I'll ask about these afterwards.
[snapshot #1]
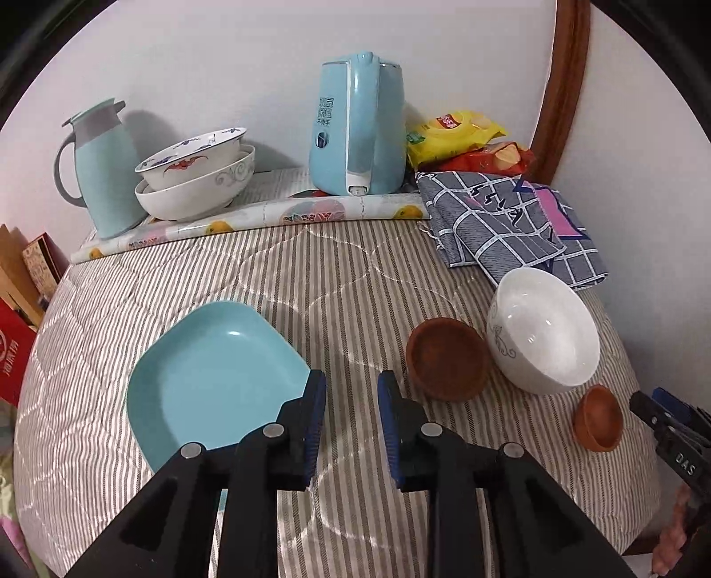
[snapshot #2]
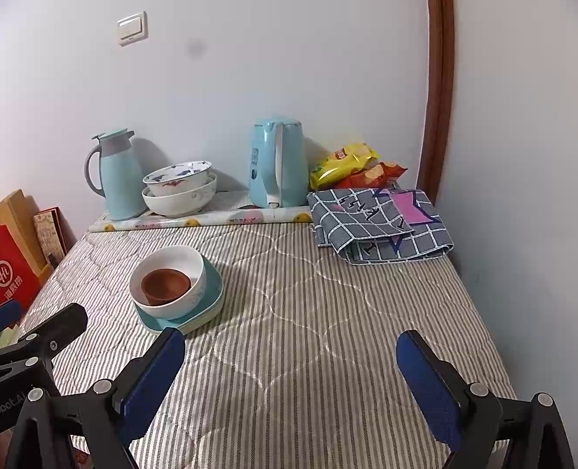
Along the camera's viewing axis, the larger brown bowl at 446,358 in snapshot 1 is 21 cm out.
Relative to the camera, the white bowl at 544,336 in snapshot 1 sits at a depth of 22 cm.
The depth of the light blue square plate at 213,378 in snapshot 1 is 20 cm.
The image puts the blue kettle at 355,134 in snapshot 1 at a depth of 24 cm.
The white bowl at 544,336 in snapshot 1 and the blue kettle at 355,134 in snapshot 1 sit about 28 cm from each other.
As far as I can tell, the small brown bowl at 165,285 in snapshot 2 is 36 cm from the camera.
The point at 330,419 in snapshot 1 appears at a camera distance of 20 cm.
